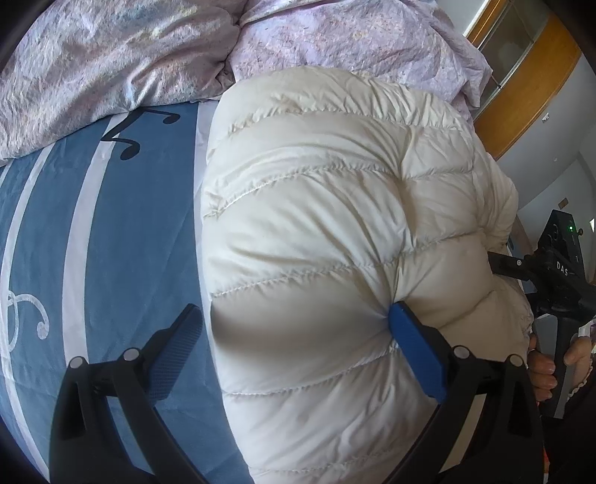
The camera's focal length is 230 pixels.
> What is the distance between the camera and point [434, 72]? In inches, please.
Around 9.8 inches
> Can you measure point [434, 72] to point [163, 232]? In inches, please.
Around 17.5 inches
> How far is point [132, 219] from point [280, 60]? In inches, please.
Around 10.6 inches
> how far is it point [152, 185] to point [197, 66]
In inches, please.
Around 6.9 inches
